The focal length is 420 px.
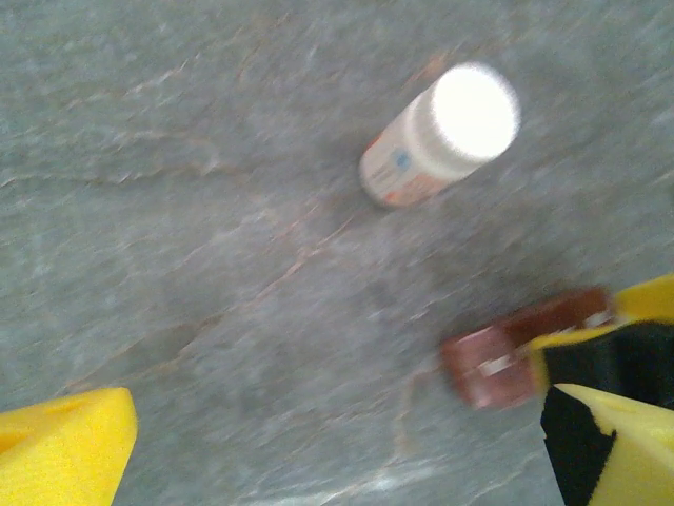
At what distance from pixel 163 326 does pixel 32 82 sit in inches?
5.26

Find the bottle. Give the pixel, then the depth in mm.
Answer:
(442, 132), 166 mm

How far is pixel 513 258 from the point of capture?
266 millimetres

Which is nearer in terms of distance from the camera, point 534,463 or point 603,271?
point 534,463

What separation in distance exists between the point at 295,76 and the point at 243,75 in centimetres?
2.9

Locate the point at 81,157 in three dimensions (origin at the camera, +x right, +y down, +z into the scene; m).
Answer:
(-0.122, -0.047, 0.200)

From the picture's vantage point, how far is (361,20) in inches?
10.08

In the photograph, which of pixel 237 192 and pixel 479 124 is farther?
pixel 237 192

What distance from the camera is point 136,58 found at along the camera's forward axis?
0.700 feet

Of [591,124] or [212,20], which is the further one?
[591,124]

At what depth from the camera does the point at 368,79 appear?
252 mm

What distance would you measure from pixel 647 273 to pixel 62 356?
372 millimetres

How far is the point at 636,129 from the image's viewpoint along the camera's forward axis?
315mm

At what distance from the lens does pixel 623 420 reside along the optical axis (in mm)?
71

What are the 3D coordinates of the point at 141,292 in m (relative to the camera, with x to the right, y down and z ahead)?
(-0.092, 0.019, 0.201)

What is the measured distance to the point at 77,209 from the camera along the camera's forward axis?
197mm

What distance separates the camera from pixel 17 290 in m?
0.19

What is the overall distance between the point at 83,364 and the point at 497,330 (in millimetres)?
214
